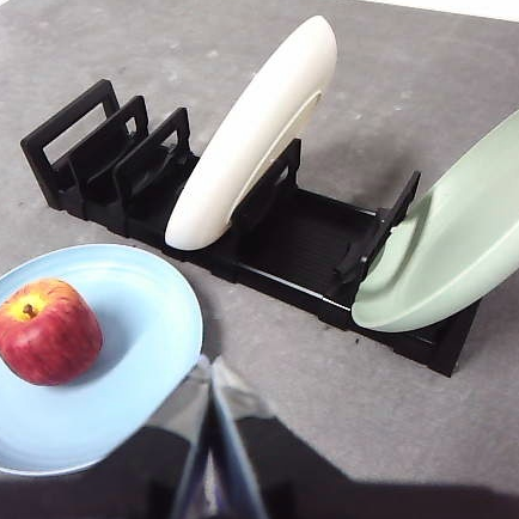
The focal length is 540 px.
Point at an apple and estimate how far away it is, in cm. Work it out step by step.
Location: (47, 336)
Edge pixels: (10, 296), (84, 371)
Size in the image = √((84 − 10)² + (371 − 296)²) = 105 px
Physical size ≈ 7.4 cm
Distance from the camera = focal length × physical size ÷ size in the image = 540 × 7.4 ÷ 105 = 38.1 cm
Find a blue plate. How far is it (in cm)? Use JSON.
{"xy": [17, 426], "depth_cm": 38.1}
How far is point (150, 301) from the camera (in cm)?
43.7
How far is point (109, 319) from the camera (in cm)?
43.4
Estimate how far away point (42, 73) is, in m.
0.720
